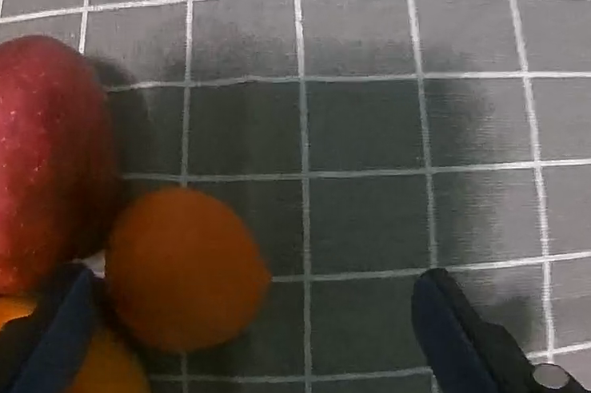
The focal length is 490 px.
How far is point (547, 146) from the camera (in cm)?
15.0
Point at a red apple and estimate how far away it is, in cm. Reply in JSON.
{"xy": [3, 158], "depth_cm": 10.0}
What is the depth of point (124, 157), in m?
0.16
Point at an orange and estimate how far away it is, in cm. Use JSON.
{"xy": [185, 273], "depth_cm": 11.7}
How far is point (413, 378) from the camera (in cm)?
13.7
